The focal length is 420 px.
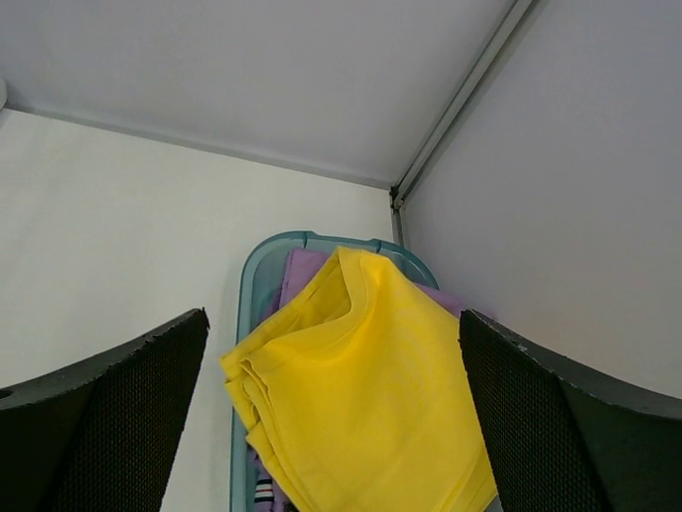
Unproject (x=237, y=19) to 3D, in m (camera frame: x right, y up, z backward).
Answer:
(-0.130, 0.299, -0.516)

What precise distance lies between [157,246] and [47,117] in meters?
0.266

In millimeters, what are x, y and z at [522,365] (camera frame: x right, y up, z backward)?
(43, -25, -98)

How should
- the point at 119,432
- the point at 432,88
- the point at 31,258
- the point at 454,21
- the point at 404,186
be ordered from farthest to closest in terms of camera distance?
the point at 404,186
the point at 432,88
the point at 454,21
the point at 31,258
the point at 119,432

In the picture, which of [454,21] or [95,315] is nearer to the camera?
[95,315]

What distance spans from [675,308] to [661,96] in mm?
172

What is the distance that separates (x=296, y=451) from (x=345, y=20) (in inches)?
19.61

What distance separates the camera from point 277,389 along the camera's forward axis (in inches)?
15.03

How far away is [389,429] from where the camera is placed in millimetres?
386

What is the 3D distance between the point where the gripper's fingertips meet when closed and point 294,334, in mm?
281

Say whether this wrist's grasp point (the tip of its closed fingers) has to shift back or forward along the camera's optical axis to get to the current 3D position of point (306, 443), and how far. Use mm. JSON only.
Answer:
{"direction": "forward", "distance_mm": 233}

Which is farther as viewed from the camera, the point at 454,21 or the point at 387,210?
the point at 387,210

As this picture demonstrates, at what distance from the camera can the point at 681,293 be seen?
0.298 m

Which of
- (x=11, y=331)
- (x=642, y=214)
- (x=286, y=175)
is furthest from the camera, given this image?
(x=286, y=175)

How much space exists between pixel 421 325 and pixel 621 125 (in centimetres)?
25.4

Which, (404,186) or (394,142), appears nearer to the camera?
(394,142)

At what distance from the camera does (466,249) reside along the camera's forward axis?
0.567 meters

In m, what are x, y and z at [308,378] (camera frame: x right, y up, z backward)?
(-0.033, -0.122, -0.430)

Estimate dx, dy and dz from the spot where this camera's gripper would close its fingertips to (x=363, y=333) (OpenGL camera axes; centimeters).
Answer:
(2.7, -5.6, -28.5)

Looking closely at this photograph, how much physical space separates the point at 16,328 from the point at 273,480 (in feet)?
1.034

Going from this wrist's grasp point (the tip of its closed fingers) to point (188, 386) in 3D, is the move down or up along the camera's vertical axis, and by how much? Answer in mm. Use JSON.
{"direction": "down", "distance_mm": 20}

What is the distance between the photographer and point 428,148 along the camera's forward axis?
67.5 cm

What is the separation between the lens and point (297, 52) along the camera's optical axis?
1.823 ft

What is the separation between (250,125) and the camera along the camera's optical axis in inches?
25.59

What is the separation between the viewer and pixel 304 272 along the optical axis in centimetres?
49.9

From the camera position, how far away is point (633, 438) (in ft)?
0.201

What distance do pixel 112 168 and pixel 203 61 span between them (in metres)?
0.194
